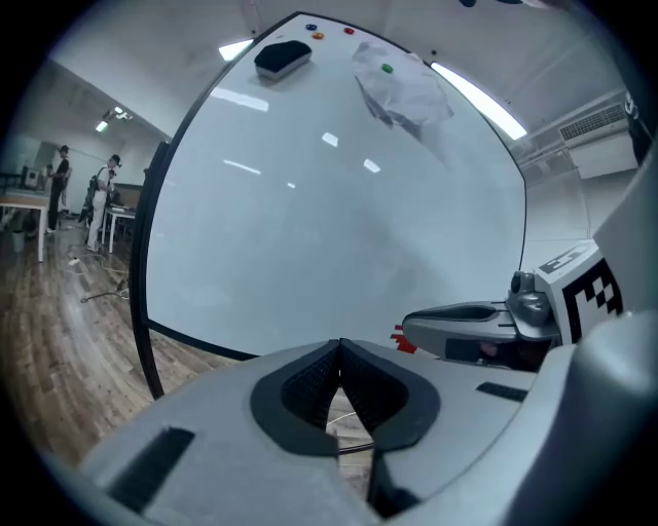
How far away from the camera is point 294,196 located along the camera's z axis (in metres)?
0.215

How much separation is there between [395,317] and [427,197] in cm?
25.2

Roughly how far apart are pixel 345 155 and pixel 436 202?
209mm

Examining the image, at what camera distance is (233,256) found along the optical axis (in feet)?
0.672

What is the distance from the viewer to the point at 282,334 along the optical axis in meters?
0.239

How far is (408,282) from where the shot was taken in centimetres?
28.6

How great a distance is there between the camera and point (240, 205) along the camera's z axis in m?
0.197

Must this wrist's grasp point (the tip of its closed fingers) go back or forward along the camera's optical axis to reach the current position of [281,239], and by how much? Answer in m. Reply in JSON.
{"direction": "forward", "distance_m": 0.109}

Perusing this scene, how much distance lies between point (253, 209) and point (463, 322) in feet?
0.896

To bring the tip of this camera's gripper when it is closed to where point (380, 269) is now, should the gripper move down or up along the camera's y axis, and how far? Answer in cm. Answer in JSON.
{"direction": "up", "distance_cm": 4.2}

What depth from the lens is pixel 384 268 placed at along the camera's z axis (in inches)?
10.53

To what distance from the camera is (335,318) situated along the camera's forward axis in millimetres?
258

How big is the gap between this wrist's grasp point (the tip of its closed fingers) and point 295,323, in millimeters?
157

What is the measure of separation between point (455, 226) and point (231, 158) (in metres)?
0.459

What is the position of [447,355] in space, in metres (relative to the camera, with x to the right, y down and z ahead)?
(0.089, 0.073, 0.095)

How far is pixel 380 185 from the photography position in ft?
0.803

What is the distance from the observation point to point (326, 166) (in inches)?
8.61

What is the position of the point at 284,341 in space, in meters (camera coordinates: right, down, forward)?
(-0.085, 0.134, 0.241)

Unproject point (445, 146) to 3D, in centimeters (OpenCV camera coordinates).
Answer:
(26.6, -28.0, 27.1)

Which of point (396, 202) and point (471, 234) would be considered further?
point (471, 234)

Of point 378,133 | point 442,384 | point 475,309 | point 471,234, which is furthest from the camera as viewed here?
point 471,234

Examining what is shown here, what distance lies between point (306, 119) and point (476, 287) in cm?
57.8

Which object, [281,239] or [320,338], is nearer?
[281,239]

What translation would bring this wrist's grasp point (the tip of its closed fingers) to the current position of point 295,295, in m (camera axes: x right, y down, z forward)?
(-0.069, -0.003, 0.126)

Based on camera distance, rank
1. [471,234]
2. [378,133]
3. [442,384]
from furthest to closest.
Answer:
[471,234] > [378,133] > [442,384]

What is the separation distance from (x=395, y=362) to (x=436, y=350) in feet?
0.229
